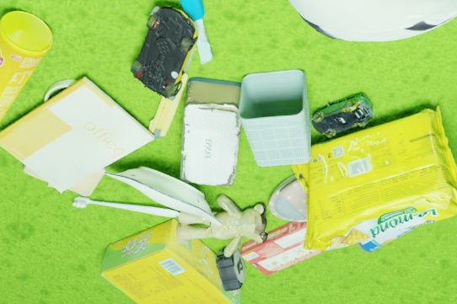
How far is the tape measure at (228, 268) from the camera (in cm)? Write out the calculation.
Opposite edges: (222, 249), (232, 291)
Actual size across the view: about 7.4 cm
Size in the image = sqrt((232 - 222)^2 + (291 - 249)^2) = 43 px
Focal length: about 770 px
Distance = focal length * actual size / size in the image = 770 * 7.4 / 43 = 132.5 cm
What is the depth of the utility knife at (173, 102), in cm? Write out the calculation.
Opposite edges: (194, 50), (154, 136)
Actual size across the view: about 13.6 cm
Size in the image = sqrt((194 - 154)^2 + (136 - 50)^2) = 95 px
Distance = focal length * actual size / size in the image = 770 * 13.6 / 95 = 110.2 cm
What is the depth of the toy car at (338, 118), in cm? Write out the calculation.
Opposite edges: (312, 127), (371, 105)
Actual size across the view: about 9.0 cm
Size in the image = sqrt((371 - 312)^2 + (127 - 105)^2) = 63 px
Distance = focal length * actual size / size in the image = 770 * 9.0 / 63 = 110.0 cm
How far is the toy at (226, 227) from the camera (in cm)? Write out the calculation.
Opposite edges: (177, 217), (266, 237)
Actual size across the view: about 15.1 cm
Size in the image = sqrt((266 - 177)^2 + (237 - 217)^2) = 91 px
Distance = focal length * actual size / size in the image = 770 * 15.1 / 91 = 127.8 cm
